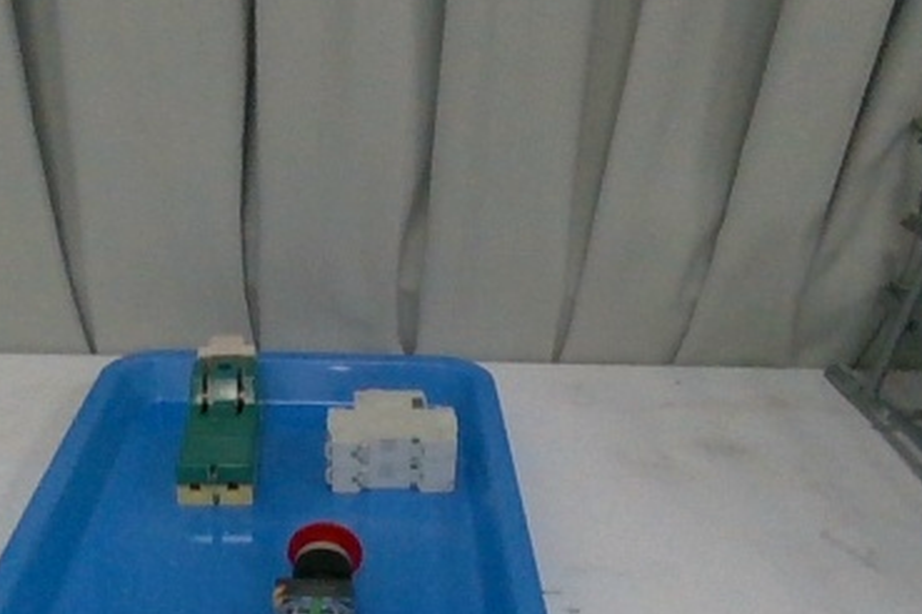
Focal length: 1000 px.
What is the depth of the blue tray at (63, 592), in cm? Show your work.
Real size ~ 25.9 cm
Opposite edges: (21, 523), (528, 537)
Apparent size = sqrt((528 - 21)**2 + (537 - 523)**2) = 507 px
Depth = focal length * real size / apparent size = 1000 * 25.9 / 507 = 51.1 cm
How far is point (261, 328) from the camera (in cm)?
72.4
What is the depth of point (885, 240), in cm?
68.6
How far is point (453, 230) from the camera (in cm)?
67.5
